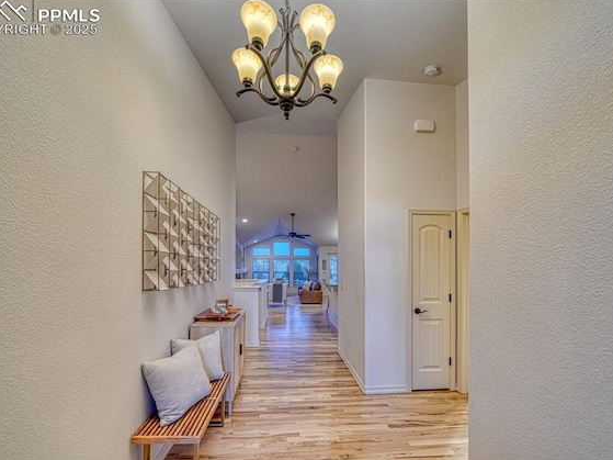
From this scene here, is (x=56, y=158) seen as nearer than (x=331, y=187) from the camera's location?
Yes

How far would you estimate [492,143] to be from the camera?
126 cm

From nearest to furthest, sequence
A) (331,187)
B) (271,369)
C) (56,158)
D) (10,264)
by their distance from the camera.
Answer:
(10,264), (56,158), (271,369), (331,187)

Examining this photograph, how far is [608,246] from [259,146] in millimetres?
6011

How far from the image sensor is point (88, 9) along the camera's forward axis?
157cm

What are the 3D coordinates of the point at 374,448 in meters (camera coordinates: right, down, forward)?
(0.55, 1.76, 2.50)

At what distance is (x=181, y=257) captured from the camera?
261cm

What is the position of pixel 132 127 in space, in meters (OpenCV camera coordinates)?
(-1.09, -0.64, 1.97)

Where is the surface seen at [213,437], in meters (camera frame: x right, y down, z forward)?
(-0.78, 1.74, 2.62)

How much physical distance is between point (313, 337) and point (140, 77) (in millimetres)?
5149

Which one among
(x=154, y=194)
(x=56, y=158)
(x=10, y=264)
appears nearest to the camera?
(x=10, y=264)

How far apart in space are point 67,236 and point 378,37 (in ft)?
9.58

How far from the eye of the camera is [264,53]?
3151mm

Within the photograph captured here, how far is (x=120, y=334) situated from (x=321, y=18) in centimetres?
213

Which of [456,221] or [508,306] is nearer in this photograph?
[508,306]

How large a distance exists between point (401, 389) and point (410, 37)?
365cm

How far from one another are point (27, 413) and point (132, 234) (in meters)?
1.01

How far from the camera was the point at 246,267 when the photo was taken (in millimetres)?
15604

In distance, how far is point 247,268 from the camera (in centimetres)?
1547

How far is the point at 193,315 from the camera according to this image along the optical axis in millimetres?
3108

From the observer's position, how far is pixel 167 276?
2.31 metres

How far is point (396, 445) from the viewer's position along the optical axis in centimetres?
254

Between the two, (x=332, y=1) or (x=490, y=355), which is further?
(x=332, y=1)
